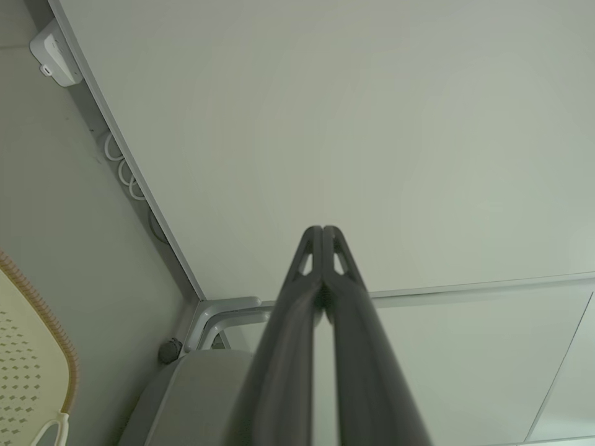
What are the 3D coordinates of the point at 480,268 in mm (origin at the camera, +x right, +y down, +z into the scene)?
(499, 126, 790)

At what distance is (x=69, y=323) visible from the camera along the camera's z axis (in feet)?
1.956

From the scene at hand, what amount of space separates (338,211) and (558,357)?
1023 millimetres

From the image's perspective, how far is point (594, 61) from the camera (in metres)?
0.475

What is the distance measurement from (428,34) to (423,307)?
2.403 ft

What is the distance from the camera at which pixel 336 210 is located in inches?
28.44

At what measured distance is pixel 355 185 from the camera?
67.7cm

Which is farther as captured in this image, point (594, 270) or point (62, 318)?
point (594, 270)

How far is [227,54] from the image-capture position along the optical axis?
547 mm

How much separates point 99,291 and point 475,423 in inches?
62.65

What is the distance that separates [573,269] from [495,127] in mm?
525

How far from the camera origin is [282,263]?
83.4cm

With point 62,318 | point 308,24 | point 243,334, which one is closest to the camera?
point 308,24

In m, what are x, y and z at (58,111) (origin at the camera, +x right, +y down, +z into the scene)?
(-0.459, -0.216, 0.609)

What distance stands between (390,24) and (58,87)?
2.086 feet

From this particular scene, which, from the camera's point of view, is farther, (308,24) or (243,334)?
(243,334)

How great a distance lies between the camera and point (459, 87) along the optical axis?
0.533 meters

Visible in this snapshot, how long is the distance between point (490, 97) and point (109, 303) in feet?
2.920

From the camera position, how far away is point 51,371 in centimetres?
41.7

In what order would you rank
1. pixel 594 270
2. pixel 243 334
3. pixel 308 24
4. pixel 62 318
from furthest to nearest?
pixel 243 334
pixel 594 270
pixel 62 318
pixel 308 24

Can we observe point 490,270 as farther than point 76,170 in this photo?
Yes

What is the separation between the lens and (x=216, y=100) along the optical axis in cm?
59.7

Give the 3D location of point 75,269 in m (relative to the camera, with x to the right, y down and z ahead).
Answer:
(-0.424, 0.088, 0.619)
